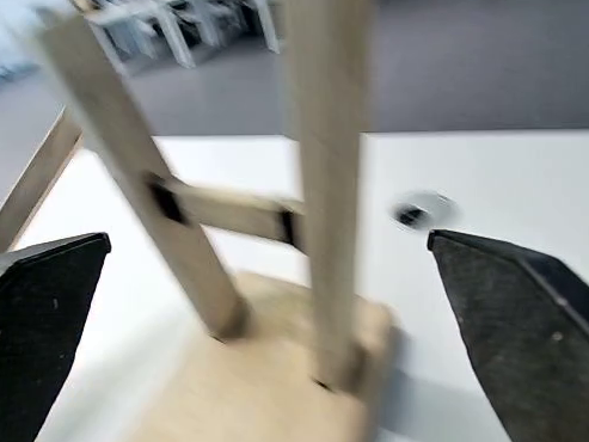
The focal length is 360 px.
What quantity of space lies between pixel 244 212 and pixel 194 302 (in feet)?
0.35

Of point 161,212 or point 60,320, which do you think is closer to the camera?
point 60,320

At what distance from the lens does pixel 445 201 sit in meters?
0.35

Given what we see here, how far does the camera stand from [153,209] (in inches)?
7.62

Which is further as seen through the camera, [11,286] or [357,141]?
[357,141]

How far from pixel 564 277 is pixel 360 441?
180 mm

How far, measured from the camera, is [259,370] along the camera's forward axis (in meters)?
0.24

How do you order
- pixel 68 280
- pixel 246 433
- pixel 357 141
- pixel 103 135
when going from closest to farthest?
1. pixel 68 280
2. pixel 357 141
3. pixel 103 135
4. pixel 246 433

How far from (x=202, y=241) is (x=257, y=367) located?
9.3 cm

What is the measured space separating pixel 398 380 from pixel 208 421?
12.2 cm

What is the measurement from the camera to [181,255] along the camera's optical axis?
0.21 metres

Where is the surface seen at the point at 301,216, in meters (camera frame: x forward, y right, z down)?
(0.144, 0.003, -0.002)

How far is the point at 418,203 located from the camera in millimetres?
362

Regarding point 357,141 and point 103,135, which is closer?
point 357,141

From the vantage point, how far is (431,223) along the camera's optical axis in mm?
337

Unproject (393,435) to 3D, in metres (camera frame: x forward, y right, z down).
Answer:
(0.215, 0.057, 0.124)

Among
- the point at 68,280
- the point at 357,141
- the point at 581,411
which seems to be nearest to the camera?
the point at 581,411

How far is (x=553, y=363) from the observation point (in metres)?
0.06

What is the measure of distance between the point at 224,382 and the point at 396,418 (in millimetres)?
109

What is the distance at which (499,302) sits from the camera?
7.3cm

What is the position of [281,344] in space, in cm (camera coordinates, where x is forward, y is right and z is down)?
(24.9, -0.9, 8.5)

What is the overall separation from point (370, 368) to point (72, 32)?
0.763 feet

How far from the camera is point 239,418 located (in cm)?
22.0
